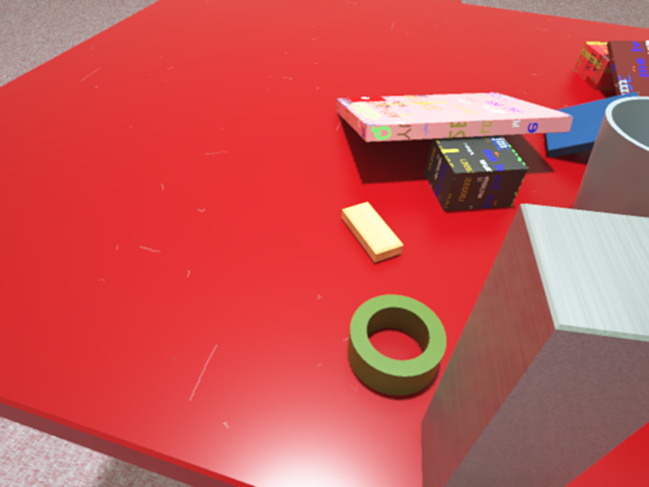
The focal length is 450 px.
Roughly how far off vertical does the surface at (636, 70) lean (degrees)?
Approx. 59 deg.
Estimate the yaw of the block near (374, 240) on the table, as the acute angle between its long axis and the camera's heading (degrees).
Approx. 28 deg.
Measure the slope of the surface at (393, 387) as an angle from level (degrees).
Approx. 90 deg.
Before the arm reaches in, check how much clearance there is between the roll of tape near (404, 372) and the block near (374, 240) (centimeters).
Approx. 4 cm.
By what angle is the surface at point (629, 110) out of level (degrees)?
Approx. 81 deg.
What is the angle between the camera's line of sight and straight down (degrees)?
Approx. 45 deg.
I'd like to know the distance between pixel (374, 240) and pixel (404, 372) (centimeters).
Approx. 10 cm.
